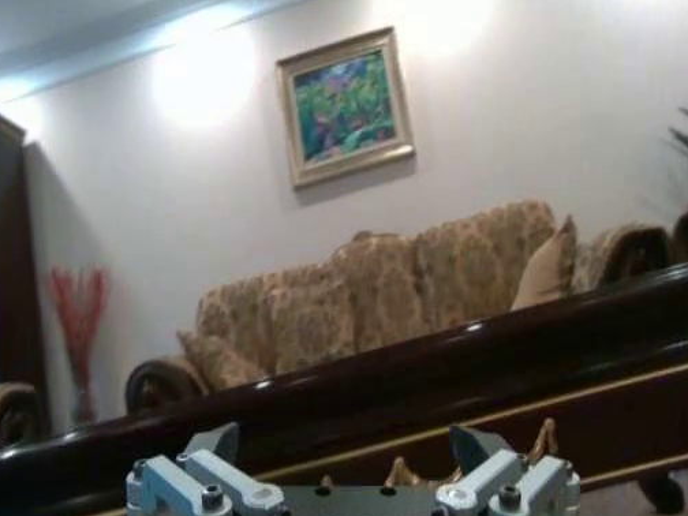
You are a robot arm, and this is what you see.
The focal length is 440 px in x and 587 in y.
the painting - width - 0.76m.
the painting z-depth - 2.84m.
